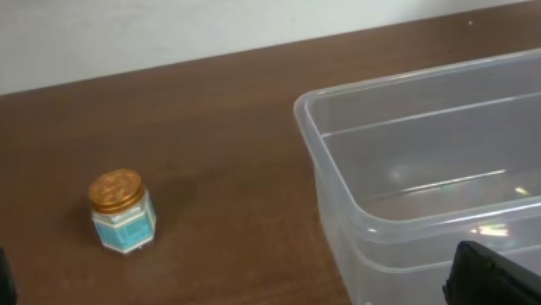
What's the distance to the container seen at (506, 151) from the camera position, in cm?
34.0
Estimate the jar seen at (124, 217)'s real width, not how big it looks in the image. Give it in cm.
4.1
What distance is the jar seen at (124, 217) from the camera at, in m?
0.315
